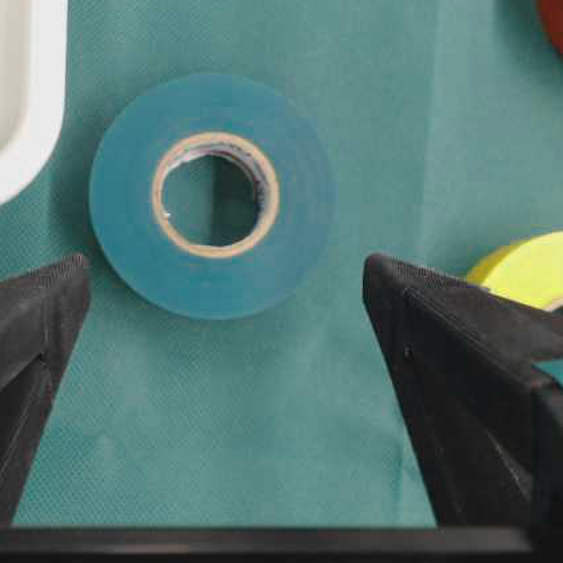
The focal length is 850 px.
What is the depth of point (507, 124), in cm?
27.7
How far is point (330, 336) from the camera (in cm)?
26.4
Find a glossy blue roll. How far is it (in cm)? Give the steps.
Location: (198, 286)
Edges: (211, 75), (211, 318)
Span in pixels = 318 − 75 = 243 px
Physical span ≈ 7.1 cm
Distance from the camera = focal length × physical span / span in pixels = 850 × 7.1 / 243 = 24.8 cm
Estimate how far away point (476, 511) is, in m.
0.120
